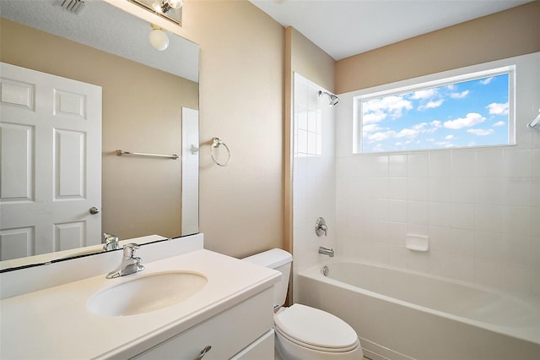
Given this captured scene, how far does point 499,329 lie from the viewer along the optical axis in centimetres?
138

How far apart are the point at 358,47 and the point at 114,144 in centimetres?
233

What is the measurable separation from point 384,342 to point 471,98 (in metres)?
2.07

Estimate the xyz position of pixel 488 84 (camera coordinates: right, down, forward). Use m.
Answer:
(1.79, -0.78, 2.05)

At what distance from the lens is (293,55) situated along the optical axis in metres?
2.09

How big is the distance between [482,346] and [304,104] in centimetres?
200

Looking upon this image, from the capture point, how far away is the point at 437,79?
7.02 feet

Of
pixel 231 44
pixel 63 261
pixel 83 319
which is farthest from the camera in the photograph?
pixel 231 44

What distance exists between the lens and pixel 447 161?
210cm

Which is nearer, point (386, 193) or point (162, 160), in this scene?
point (162, 160)

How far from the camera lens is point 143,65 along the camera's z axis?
121 centimetres

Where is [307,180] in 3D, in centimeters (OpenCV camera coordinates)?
(34, 0, 226)

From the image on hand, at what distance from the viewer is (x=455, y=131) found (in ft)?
7.08

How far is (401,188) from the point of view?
2312 mm

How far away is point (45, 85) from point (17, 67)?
0.28 feet

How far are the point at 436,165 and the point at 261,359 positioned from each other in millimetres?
2062

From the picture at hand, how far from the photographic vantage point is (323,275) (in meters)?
2.21

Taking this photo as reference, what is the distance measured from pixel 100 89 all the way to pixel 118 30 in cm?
31

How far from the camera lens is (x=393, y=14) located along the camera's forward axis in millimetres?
1918

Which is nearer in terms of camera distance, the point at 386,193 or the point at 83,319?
the point at 83,319

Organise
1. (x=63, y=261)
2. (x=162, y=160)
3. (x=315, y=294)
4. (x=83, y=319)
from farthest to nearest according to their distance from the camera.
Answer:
1. (x=315, y=294)
2. (x=162, y=160)
3. (x=63, y=261)
4. (x=83, y=319)

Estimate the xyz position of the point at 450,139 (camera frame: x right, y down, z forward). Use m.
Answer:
(1.57, -0.35, 2.17)

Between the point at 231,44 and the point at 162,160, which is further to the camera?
the point at 231,44
